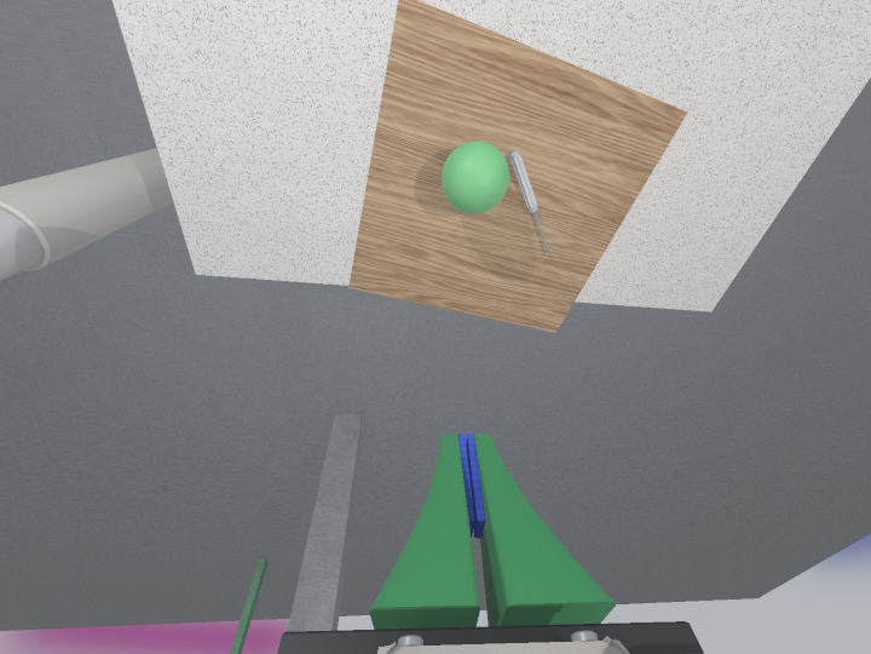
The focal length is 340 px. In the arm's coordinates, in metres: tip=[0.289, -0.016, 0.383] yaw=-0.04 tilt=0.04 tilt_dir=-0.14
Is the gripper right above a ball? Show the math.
Ball: at (476, 177)
Spot straight below the gripper: (424, 192)
Offset right in the image ≈ 0.048 m
Offset up in the image ≈ 0.031 m
Image right, in the arm's axes = (cos(yaw), sin(yaw)) = (cos(-0.04), sin(-0.04)) = (0.999, -0.040)
Image up, in the arm's axes = (-sin(yaw), cos(yaw)) = (0.040, 0.999)
Move = offset right · image right + offset up · image up = 0.048 · (0.999, -0.040) + 0.031 · (0.040, 0.999) = (0.049, 0.029) m
New position = tip + move = (0.289, -0.016) + (0.049, 0.029) = (0.338, 0.013) m
Distance to move = √(0.049² + 0.029²) = 0.057 m
Lined up (within 0.02 m)? 0.057 ≥ 0.02, so no
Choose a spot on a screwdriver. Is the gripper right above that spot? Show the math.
Screwdriver: at (526, 188)
Spot straight below the gripper: (424, 192)
Offset right in the image ≈ 0.121 m
Offset up in the image ≈ 0.007 m
Image right, in the arm's axes = (cos(yaw), sin(yaw)) = (cos(-0.04), sin(-0.04)) = (0.999, -0.040)
Image up, in the arm's axes = (-sin(yaw), cos(yaw)) = (0.040, 0.999)
Move = offset right · image right + offset up · image up = 0.121 · (0.999, -0.040) + 0.007 · (0.040, 0.999) = (0.121, 0.002) m
New position = tip + move = (0.289, -0.016) + (0.121, 0.002) = (0.410, -0.014) m
Distance to move = √(0.121² + 0.002²) = 0.121 m
Lined up (within 0.02 m)? 0.121 ≥ 0.02, so no
